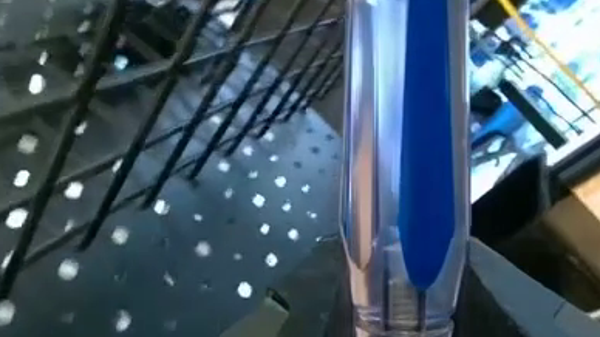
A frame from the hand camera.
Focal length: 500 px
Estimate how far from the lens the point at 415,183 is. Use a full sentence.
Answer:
The picture puts the point at 415,183 at a depth of 87 mm.
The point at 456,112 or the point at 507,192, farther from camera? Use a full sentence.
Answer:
Looking at the point at 456,112 and the point at 507,192, the one further back is the point at 507,192.
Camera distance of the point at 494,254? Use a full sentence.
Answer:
Relative to the camera, the point at 494,254 sits at a depth of 91 mm.
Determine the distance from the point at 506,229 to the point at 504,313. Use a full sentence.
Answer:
The distance of the point at 506,229 from the point at 504,313 is about 256 mm.
